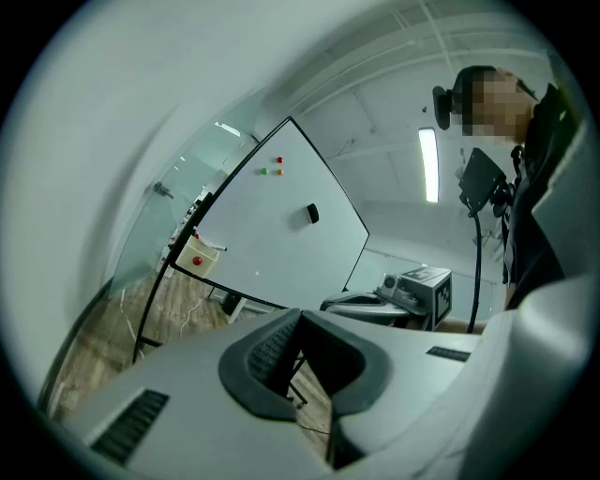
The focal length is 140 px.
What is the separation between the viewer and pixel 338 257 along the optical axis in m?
1.034

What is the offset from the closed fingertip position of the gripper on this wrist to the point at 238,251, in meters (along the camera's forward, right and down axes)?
(0.481, -0.278, 0.001)

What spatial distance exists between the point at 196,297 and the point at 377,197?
4283 mm

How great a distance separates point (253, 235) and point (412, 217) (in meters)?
3.615

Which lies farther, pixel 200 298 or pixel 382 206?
pixel 382 206

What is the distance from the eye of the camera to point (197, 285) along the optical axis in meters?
1.864

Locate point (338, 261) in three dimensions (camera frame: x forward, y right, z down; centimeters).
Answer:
(104.3, 29.4, 16.4)

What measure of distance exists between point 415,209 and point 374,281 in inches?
78.27

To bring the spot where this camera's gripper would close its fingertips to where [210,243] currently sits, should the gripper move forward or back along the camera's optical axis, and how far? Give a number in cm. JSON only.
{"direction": "forward", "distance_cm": 40.5}

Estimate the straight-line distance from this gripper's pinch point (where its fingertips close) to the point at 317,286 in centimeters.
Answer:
88.3

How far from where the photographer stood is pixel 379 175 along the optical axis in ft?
9.048

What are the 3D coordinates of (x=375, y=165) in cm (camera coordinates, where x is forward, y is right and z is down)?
(259.1, 159.5, -157.0)

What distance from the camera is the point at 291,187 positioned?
692 mm

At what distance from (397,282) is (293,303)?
30.13 inches

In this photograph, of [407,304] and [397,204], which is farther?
[397,204]

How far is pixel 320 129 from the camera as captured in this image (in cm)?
243.8

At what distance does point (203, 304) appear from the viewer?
5.285 ft

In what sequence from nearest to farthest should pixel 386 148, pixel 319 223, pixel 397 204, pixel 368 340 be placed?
pixel 368 340 → pixel 319 223 → pixel 386 148 → pixel 397 204

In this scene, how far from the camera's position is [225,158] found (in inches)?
61.32

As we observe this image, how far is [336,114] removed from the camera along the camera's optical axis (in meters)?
2.021

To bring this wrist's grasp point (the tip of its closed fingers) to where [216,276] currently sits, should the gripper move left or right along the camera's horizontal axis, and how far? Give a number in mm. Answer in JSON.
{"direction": "left", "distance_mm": 369}

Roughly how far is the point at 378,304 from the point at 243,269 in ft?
1.917

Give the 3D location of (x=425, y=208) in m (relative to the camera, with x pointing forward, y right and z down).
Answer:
(2.650, 2.938, -0.727)

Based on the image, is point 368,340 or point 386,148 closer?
point 368,340

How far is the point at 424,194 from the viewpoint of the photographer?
8.049ft

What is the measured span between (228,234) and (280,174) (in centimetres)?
37.1

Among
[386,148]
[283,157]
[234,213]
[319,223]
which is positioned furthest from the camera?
[386,148]
